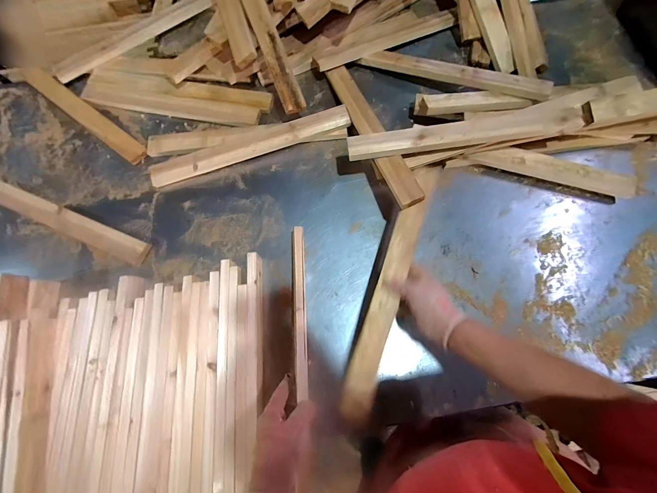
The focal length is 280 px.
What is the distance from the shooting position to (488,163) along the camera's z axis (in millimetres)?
671

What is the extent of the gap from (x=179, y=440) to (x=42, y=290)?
1.447 feet

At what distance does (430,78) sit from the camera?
72.5 cm

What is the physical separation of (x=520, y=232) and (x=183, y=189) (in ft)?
2.613

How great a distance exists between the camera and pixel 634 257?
24.82 inches

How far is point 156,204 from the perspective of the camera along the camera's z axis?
0.668 meters

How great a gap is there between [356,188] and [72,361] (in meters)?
0.672

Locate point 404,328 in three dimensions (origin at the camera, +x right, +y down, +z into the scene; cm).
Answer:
(15.8, 17.1, 58.1)

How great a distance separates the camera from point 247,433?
0.489 metres

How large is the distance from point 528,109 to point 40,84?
50.03 inches

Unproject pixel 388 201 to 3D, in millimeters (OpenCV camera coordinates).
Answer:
(141, -105, 655)

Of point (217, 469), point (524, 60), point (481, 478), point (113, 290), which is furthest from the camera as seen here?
point (524, 60)

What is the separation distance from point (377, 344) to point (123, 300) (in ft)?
1.677

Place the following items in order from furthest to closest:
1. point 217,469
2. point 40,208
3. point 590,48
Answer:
point 590,48 → point 40,208 → point 217,469

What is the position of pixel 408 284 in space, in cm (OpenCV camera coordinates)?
(14.4, 6.8, 49.9)

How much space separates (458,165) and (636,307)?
1.548 ft

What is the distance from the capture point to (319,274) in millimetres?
607

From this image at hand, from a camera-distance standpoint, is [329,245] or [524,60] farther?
[524,60]

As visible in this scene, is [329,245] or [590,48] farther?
[590,48]

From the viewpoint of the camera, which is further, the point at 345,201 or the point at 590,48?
the point at 590,48

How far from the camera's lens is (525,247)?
2.012 feet

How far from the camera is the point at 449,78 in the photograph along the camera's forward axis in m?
0.700

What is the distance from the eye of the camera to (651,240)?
0.638m
